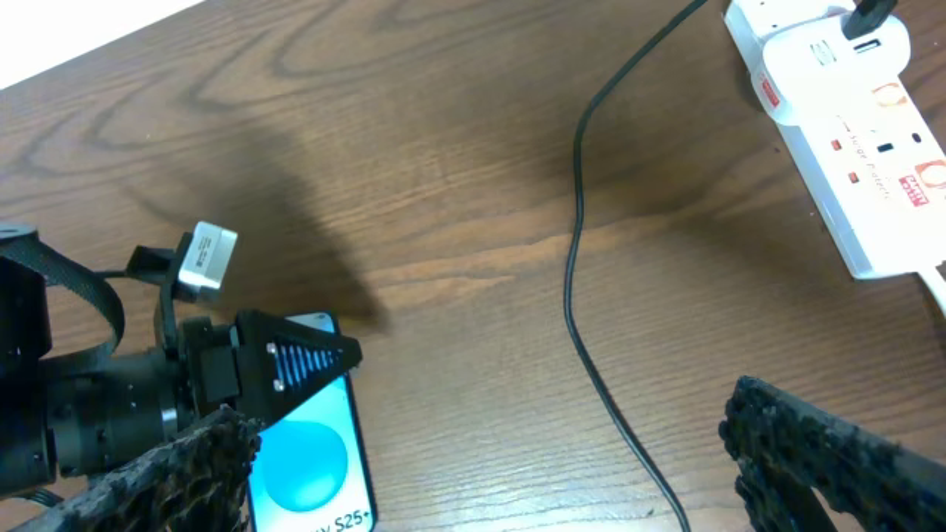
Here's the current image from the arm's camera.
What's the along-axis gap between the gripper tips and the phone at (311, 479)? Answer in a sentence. The gripper's remaining advance to be level with the phone at (311, 479) is 0.168 meters.
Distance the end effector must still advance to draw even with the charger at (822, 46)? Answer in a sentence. The axial distance from the jaws to the charger at (822, 46) is 0.221 meters.
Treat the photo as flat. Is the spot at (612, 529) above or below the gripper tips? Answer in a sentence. The spot at (612, 529) appears below the gripper tips in the photo.
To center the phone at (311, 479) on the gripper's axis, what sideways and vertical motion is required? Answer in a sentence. Relative to where the gripper currently aims, the phone at (311, 479) lies 0.111 meters left and 0.204 meters down.
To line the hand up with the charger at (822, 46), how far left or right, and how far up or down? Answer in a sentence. The lateral and vertical move bringing the gripper in line with the charger at (822, 46) is 0.196 meters right and 0.071 meters up.
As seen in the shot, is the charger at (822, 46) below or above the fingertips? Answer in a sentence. The charger at (822, 46) appears above the fingertips in the shot.
